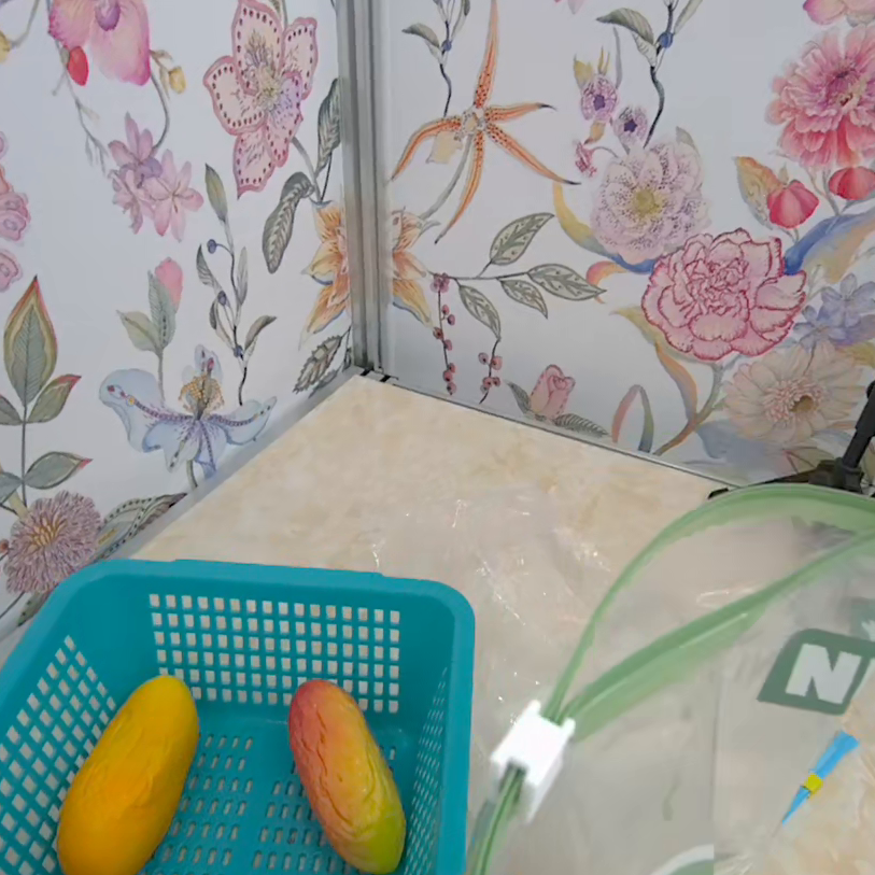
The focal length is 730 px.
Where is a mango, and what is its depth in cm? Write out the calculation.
Position in the image: (350, 785)
Endpoints: (306, 681), (386, 874)
Apparent span = √((386 − 306)² + (874 − 681)²) = 209 px
Actual span ≈ 11.9 cm
Depth = focal length × actual span / apparent span = 730 × 11.9 / 209 = 41.6 cm
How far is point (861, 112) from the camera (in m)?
0.627
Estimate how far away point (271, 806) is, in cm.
45.9
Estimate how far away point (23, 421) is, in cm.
54.1
